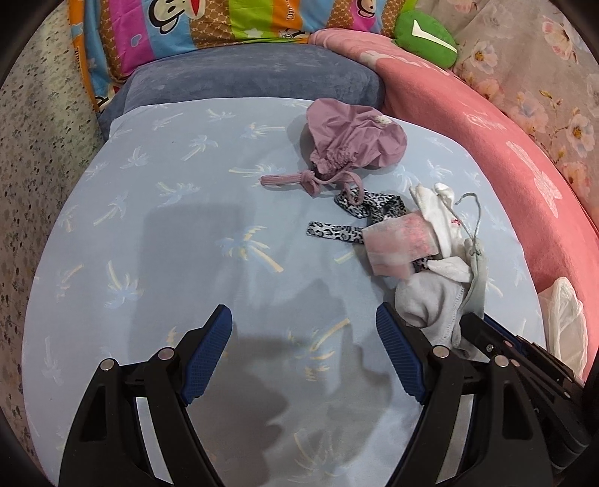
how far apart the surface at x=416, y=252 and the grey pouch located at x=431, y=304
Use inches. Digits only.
1.7

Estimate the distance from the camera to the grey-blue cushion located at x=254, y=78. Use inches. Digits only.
16.0

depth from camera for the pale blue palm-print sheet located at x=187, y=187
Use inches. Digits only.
8.0

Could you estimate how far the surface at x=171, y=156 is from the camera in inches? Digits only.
8.9

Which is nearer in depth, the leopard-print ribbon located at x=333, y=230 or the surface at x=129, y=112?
leopard-print ribbon located at x=333, y=230

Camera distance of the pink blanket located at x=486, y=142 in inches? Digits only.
13.5

